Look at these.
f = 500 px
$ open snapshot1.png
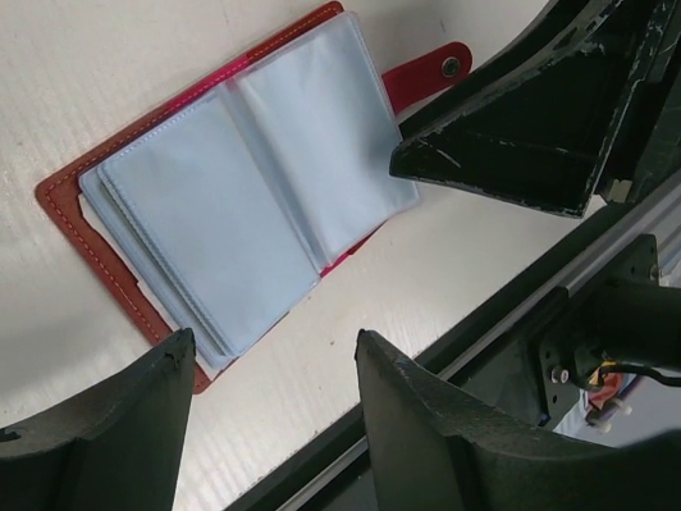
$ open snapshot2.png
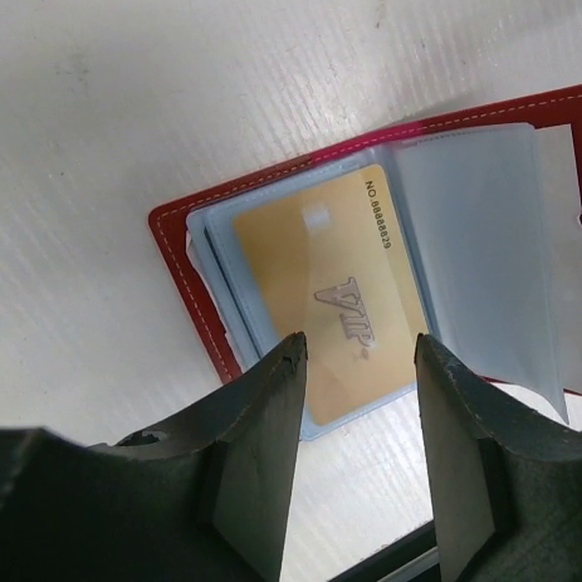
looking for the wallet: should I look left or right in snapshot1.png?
left
